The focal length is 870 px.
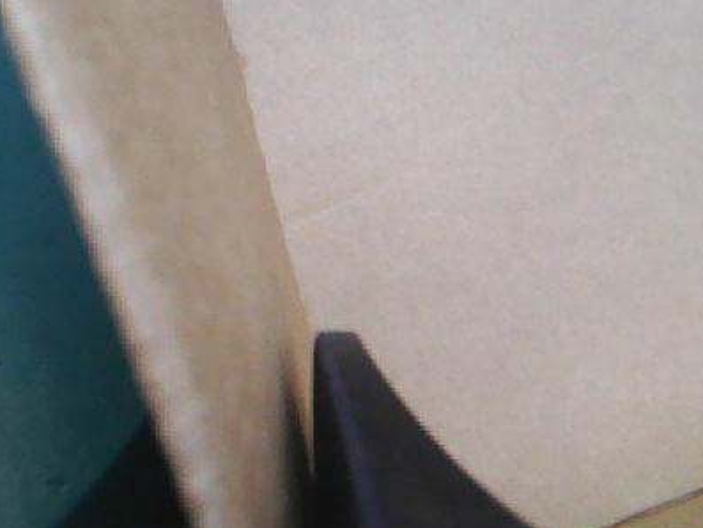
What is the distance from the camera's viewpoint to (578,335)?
186 millimetres

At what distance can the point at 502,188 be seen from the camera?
177mm

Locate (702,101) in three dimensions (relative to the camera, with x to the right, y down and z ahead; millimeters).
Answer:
(70, -33, 182)

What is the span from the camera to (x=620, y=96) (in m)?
0.179

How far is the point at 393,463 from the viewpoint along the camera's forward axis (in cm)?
8.6

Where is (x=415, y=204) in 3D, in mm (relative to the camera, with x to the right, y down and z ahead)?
(13, -12, 175)

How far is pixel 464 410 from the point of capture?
0.184 meters

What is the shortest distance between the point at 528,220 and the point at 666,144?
32mm

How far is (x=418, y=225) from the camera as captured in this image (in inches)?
6.92

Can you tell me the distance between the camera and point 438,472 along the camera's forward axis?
0.279 ft

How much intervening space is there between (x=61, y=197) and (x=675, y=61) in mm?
123

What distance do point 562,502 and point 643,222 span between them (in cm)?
5.9

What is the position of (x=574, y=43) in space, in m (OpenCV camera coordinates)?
(0.044, -0.044, 0.175)

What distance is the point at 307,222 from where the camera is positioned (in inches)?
6.74

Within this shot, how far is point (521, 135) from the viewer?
0.176 meters

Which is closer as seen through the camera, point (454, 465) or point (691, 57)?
point (454, 465)

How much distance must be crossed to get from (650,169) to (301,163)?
0.231 feet

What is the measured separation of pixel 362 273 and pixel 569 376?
0.048 metres

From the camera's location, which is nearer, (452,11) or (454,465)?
(454,465)

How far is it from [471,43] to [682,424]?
0.090 metres

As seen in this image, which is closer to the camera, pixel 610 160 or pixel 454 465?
pixel 454 465
